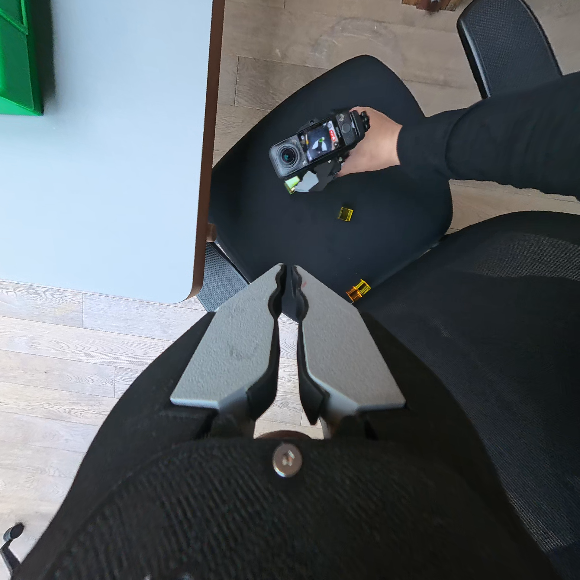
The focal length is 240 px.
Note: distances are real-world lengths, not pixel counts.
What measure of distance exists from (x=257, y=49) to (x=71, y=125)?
0.97 metres

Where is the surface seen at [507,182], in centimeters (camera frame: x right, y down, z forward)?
(25.3, -12.5, 28.3)

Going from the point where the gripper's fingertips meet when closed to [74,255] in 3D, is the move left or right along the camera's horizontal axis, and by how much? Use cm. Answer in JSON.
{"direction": "left", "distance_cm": 24.3}

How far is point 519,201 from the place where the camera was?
96.9 centimetres

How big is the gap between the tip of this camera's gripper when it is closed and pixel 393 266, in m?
0.52

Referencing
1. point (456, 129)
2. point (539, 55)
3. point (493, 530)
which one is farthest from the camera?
point (539, 55)

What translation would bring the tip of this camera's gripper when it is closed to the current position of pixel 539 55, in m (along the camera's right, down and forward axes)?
(0.336, -0.300, 0.175)

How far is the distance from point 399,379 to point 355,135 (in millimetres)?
327

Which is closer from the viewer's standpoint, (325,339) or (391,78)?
(325,339)

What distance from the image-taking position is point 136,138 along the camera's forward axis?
252mm

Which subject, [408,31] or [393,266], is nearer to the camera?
[393,266]

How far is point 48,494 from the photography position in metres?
1.28

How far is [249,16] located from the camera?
88.0 cm

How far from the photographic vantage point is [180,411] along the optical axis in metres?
0.06

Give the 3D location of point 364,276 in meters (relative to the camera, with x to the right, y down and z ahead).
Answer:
(0.186, -0.033, 0.607)

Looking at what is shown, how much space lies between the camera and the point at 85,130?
253mm

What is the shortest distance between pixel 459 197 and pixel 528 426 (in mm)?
1011

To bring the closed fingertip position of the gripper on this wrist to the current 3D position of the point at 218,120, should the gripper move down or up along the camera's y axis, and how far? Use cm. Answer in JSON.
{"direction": "up", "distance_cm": 64.1}

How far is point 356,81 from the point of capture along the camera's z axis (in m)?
0.50

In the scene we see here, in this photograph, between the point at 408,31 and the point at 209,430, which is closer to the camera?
the point at 209,430

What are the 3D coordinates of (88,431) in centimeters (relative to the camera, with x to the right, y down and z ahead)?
(-99.9, 70.2, 120.8)

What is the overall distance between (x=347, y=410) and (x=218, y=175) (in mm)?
588

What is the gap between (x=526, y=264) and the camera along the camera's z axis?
0.33 meters

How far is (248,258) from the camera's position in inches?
22.43

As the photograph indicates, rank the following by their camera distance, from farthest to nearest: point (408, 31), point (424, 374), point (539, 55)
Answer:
point (408, 31)
point (539, 55)
point (424, 374)

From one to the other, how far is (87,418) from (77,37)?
152.1 centimetres

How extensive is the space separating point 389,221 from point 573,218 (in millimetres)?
287
